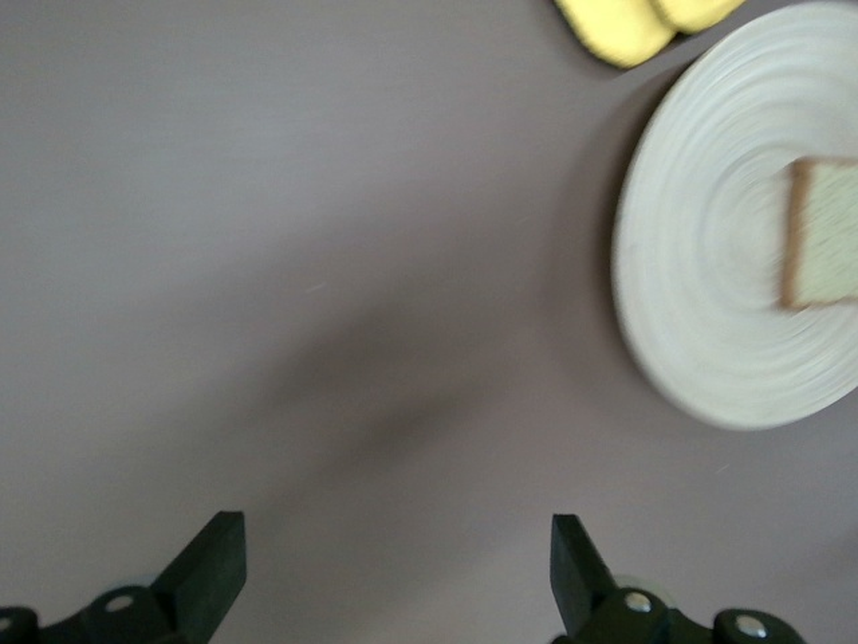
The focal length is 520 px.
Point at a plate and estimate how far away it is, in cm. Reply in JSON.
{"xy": [770, 99], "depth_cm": 37.1}
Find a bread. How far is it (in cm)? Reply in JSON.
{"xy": [821, 267], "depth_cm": 40.9}
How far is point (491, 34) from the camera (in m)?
0.33
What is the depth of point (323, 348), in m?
0.34
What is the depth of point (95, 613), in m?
0.10
